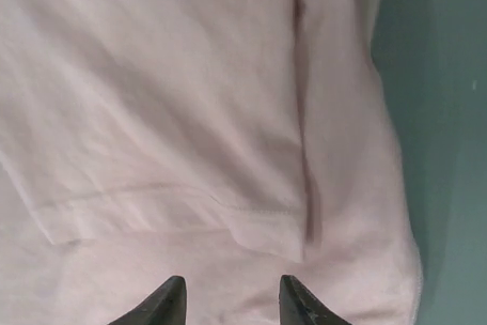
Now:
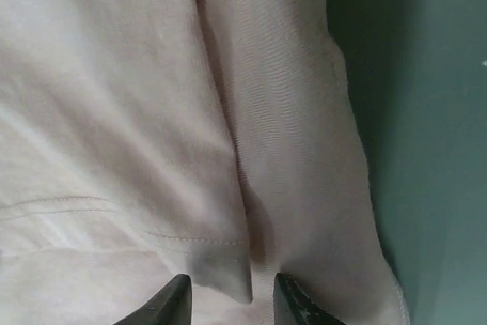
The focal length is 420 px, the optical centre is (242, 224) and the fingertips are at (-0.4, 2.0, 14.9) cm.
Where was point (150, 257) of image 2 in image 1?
[214, 234]
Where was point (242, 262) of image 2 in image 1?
[301, 228]
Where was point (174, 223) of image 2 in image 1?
[250, 199]
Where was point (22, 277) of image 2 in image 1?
[97, 258]
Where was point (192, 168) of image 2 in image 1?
[270, 156]
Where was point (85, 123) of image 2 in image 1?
[187, 123]
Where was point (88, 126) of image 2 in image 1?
[188, 125]
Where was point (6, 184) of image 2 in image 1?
[104, 176]
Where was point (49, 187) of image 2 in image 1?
[141, 177]
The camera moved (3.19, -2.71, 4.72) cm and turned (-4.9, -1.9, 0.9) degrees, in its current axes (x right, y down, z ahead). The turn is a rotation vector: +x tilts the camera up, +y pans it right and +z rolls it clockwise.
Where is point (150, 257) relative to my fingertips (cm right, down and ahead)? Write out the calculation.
Same point in image 1: (214, 234)
Lens distortion: small
With the camera's turn undone = (214, 234) rotated by (4.9, 1.9, -0.9) degrees = (228, 198)
Shift in x = 228 - 150 = 78 px
Pixels from centre = 228 - 242 = -14 px
Depth = (focal length * move right - pixels from centre * move ahead) / shift = (420 * 3.19 - (-14) * 4.72) / 78 = (1339.8 - (-66.08)) / 78 = 1405.88 / 78 = 18.0 cm
Right of the camera = (x - centre x) * depth / focal length = (150 - 242) * 18.0 / 420 = -3.9 cm
Down from the camera = (y - centre y) * depth / focal length = (257 - 224) * 18.0 / 420 = 1.4 cm
From the fingertips = (right, down, depth) - fingertips = (-3.9, 1.4, 18.0) - (-0.4, 2.0, 14.9) = (-3.5, -0.6, 3.1) cm
If I closed now, would that point be between the fingertips? no
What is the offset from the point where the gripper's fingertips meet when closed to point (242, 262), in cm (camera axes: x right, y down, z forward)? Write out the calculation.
Same point in image 1: (301, 228)
Lens distortion: small
With the camera's turn undone = (301, 228) rotated by (4.9, 1.9, -0.9) degrees = (315, 191)
Shift in x = 315 - 242 = 73 px
Pixels from centre = 315 - 242 = 73 px
Depth = (focal length * move right - pixels from centre * move ahead) / shift = (420 * 3.19 - 73 * 4.72) / 73 = (1339.8 - 344.56) / 73 = 995.24 / 73 = 13.6 cm
Right of the camera = (x - centre x) * depth / focal length = (242 - 242) * 13.6 / 420 = 0.0 cm
Down from the camera = (y - centre y) * depth / focal length = (262 - 224) * 13.6 / 420 = 1.2 cm
From the fingertips = (right, down, depth) - fingertips = (0.0, 1.2, 13.6) - (-0.4, 2.0, 14.9) = (0.4, -0.8, -1.3) cm
If I closed now, would that point be between the fingertips? maybe
